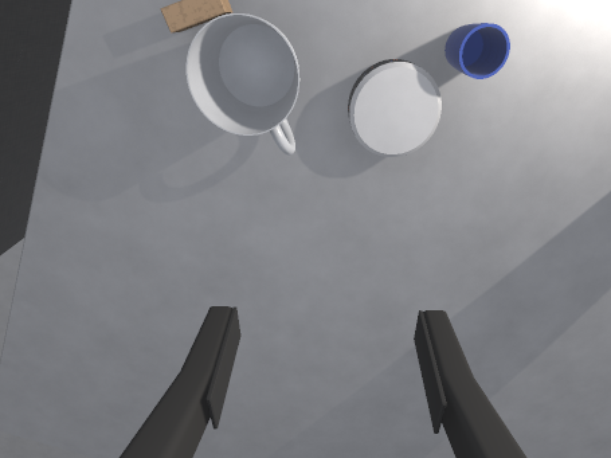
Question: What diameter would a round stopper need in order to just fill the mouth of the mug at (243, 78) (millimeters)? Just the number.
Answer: 85

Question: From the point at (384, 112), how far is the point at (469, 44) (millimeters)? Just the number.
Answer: 100

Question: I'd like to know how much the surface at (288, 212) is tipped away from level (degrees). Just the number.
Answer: 0

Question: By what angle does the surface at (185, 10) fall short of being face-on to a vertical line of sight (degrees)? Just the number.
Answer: 0

